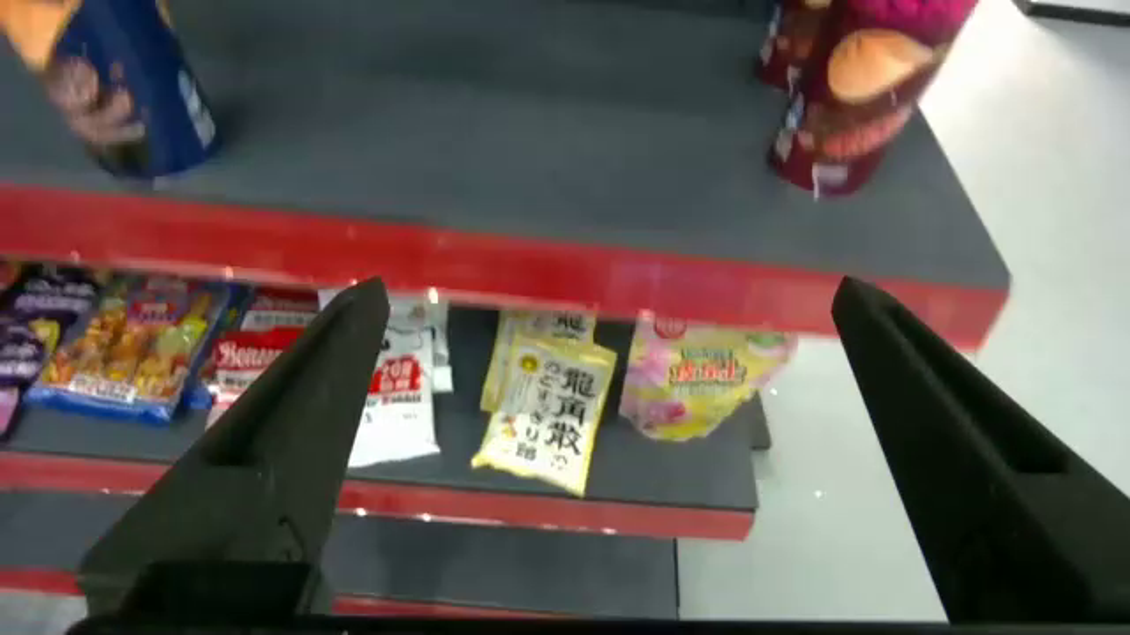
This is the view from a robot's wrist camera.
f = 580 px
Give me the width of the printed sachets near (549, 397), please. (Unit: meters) 0.122
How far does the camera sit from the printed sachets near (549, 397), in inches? 28.1
